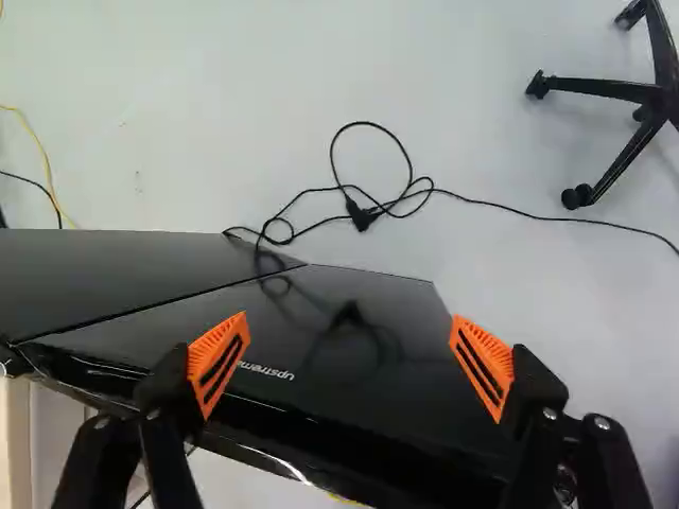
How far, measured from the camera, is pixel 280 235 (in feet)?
3.379

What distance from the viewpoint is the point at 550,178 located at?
821 millimetres

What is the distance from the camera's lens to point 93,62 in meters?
1.158

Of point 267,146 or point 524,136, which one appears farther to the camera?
point 267,146

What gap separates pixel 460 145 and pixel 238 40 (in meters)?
0.970

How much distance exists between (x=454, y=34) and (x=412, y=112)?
28.1 centimetres

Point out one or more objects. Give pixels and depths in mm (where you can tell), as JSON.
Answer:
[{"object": "mirror-like black panel", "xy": [350, 339]}, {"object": "looped black cable", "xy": [361, 212]}, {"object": "matt pale floor", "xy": [213, 127], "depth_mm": 1054}]

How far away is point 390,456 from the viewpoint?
0.570ft

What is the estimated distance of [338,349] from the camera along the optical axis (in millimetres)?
305

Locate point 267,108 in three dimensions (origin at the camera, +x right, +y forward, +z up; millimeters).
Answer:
(-321, 997, 617)

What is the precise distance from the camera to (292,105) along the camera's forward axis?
0.976m

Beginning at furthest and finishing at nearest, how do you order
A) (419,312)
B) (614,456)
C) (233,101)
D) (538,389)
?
(233,101), (419,312), (538,389), (614,456)

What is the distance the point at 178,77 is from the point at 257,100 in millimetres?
398

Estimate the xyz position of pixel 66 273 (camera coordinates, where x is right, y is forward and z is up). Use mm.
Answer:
(-438, 382, -13)

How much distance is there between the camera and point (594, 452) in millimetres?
90

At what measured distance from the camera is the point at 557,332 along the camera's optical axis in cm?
85.3

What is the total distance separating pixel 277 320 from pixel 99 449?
0.282 metres

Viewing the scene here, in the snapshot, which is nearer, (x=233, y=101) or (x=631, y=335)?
(x=631, y=335)
